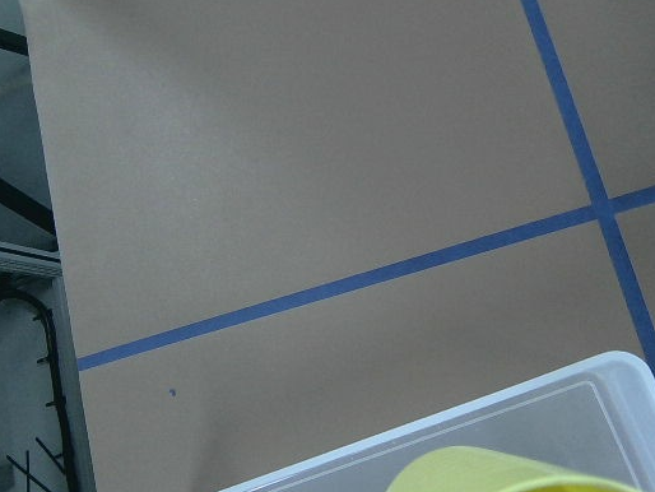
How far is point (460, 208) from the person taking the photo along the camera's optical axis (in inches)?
15.35

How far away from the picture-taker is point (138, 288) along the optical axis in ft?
1.491

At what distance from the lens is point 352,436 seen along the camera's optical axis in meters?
0.386

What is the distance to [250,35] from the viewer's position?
0.462 meters

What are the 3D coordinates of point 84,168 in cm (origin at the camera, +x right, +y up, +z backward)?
(-19.7, 6.2, -48.8)

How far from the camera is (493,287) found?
0.375 meters

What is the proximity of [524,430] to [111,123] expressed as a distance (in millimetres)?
386

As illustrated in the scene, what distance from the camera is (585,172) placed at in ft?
1.211

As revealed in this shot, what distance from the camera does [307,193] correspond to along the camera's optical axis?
42.5cm

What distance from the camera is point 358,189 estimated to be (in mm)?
414

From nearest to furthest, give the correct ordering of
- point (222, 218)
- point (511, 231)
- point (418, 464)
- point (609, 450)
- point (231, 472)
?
1. point (418, 464)
2. point (609, 450)
3. point (511, 231)
4. point (231, 472)
5. point (222, 218)

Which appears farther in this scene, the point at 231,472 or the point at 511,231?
the point at 231,472

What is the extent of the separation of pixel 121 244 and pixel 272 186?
130 mm

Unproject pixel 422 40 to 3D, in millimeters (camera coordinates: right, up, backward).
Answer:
(66, 143, -418)

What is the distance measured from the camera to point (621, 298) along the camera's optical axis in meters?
0.351

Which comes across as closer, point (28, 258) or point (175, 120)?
point (175, 120)

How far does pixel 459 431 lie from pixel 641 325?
0.126 meters

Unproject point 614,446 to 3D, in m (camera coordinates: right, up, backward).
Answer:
(0.167, -0.117, -0.335)

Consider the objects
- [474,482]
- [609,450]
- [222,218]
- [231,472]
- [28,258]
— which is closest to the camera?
[474,482]

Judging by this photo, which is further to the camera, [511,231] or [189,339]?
[189,339]

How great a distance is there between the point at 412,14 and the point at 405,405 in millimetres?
271

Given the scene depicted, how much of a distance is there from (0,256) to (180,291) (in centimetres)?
88.7

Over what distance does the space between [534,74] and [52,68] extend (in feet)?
1.286
